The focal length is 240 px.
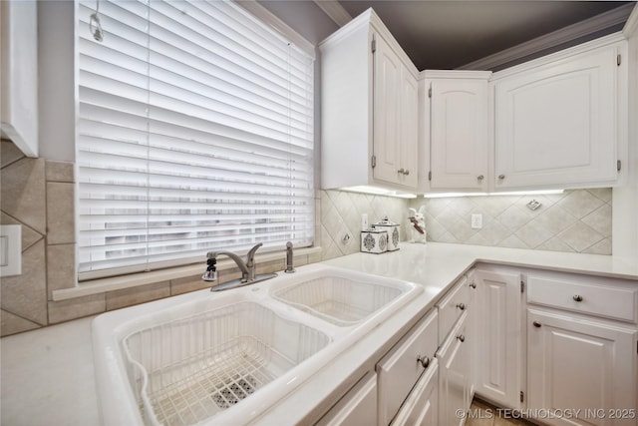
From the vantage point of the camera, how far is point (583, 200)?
159 centimetres

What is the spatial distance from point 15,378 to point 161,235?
457mm

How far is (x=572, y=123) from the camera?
1463 millimetres

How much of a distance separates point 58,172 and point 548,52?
298 centimetres

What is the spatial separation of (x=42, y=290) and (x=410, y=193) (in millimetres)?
1921

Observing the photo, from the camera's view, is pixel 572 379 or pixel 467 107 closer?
pixel 572 379

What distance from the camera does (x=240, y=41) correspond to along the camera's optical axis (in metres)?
1.07

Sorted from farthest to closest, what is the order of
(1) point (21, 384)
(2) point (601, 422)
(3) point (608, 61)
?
(3) point (608, 61), (2) point (601, 422), (1) point (21, 384)

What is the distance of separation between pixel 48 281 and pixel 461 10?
245 cm

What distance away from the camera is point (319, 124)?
145 centimetres

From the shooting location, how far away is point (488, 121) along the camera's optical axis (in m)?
1.75

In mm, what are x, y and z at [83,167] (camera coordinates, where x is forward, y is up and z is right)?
(696, 134, -689)

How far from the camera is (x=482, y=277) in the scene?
1445 mm

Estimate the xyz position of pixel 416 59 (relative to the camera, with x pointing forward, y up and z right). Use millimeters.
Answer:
(2145, 1383, 876)

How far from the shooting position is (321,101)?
146cm

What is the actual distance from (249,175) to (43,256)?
0.68 meters

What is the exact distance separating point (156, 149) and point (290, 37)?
0.92m

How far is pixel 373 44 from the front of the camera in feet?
4.12

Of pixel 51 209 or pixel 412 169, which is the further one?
pixel 412 169

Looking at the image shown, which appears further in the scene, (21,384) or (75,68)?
(75,68)

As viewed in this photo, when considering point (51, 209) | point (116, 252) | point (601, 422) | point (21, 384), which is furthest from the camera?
point (601, 422)

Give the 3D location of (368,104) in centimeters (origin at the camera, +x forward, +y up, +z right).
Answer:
(124, 57, 26)

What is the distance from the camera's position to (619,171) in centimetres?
134
